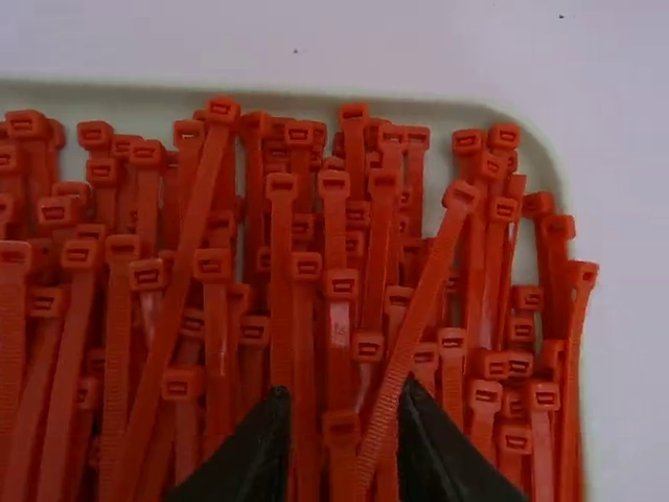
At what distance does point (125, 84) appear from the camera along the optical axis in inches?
4.93

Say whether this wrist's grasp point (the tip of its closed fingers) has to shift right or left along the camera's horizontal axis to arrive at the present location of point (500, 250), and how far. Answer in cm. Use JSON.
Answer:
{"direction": "right", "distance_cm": 5.0}

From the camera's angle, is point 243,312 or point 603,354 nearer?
point 243,312

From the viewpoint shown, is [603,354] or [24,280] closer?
[24,280]

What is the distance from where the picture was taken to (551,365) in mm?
122

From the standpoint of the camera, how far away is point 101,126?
4.92 inches

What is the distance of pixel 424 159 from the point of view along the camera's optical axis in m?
0.14

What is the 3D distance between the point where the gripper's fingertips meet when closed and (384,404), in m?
0.02

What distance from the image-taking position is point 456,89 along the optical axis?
15.3cm

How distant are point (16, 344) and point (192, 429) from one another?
4.9cm

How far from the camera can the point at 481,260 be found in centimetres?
12.8

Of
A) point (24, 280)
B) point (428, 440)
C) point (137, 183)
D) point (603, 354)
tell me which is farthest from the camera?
point (603, 354)

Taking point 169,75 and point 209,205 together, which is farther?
point 169,75

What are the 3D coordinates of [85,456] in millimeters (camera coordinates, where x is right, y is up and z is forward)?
(-66, -51, 103)

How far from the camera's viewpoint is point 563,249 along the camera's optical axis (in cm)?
13.0

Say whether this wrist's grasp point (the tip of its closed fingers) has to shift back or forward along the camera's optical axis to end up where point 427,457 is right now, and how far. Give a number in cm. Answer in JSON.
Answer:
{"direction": "back", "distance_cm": 2.7}

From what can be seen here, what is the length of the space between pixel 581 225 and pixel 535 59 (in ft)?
0.22

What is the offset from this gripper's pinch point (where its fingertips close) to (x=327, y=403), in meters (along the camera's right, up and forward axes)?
(-0.005, -0.006, 0.016)

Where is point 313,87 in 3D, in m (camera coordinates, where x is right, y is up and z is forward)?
(-0.010, 0.055, 0.133)

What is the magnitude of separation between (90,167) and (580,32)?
18.9 cm

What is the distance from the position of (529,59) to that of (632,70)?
0.146 ft

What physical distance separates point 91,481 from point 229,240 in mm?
72

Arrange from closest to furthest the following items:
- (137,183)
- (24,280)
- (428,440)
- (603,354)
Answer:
1. (428,440)
2. (24,280)
3. (137,183)
4. (603,354)

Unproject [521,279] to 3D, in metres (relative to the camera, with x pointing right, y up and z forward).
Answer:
(0.061, -0.008, 0.140)

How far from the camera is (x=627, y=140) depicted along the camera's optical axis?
0.16 meters

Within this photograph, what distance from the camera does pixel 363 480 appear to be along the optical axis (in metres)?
0.11

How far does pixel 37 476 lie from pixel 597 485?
16.5 centimetres
